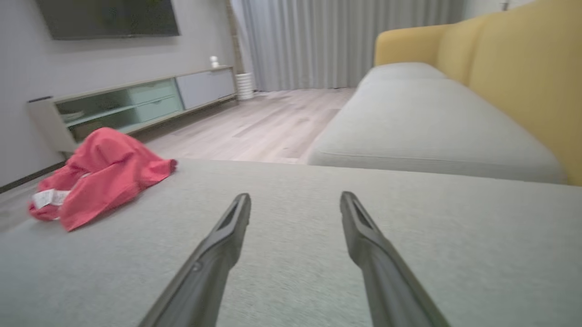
What depth does the camera see point [120, 52] at? Measure in m. Leave out the unit. 1.99
What depth does the camera see point [297, 119] at? Measure in m. Leave out the unit. 2.11
What depth does the camera see point [474, 57] at? Measure in m. Leave out the unit. 1.17
What depth does the camera see point [266, 180] at? Measure in m. Leave out the unit. 0.39
What depth does the camera see point [162, 140] at? Measure in m. Leave out the unit. 2.01
